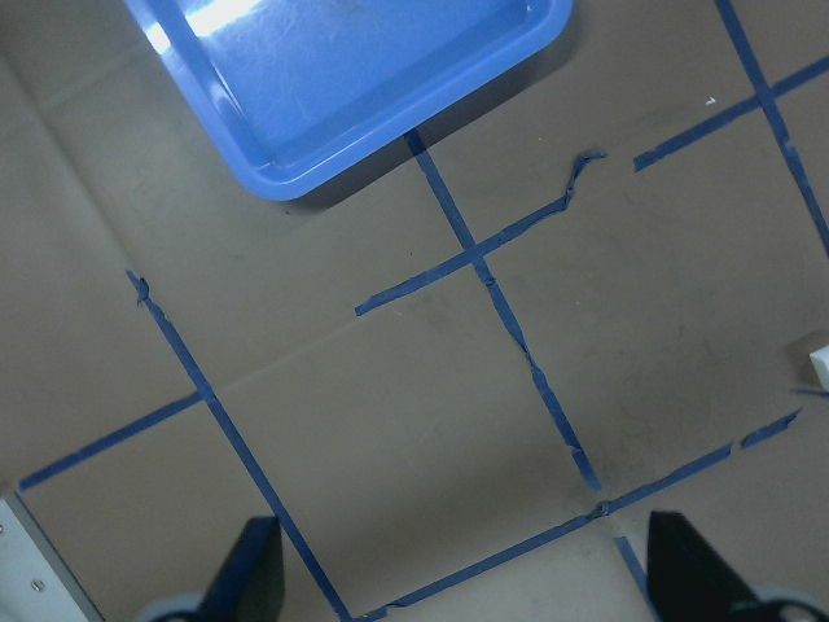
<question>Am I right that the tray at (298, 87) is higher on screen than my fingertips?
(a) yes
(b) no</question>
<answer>a</answer>
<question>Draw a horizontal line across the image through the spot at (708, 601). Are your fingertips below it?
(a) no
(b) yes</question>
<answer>a</answer>
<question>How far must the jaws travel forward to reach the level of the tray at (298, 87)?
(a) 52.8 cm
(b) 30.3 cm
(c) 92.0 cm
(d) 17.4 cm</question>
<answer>b</answer>
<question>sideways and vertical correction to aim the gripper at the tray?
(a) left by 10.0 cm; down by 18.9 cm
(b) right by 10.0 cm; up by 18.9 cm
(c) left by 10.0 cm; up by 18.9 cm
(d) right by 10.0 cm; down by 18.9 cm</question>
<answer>c</answer>
